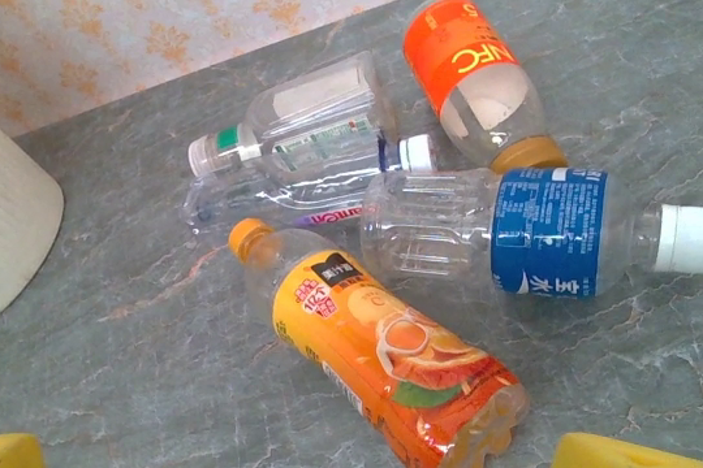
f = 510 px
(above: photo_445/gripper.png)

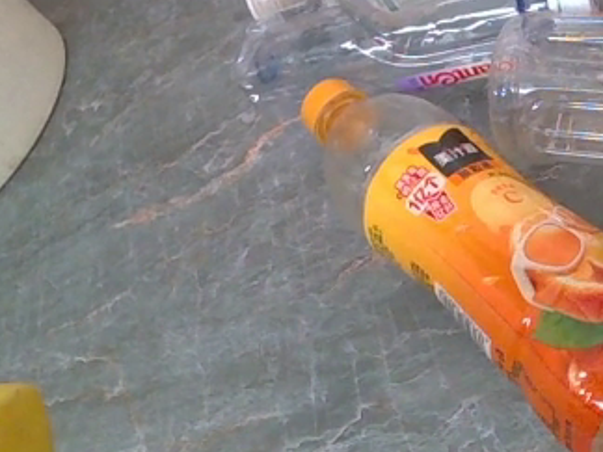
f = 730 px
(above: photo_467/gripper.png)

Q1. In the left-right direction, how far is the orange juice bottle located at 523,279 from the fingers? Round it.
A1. right by 4 cm

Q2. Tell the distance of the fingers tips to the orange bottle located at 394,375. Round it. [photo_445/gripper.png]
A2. 14 cm

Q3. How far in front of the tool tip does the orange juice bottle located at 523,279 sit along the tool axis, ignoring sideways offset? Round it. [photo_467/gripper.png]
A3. 12 cm

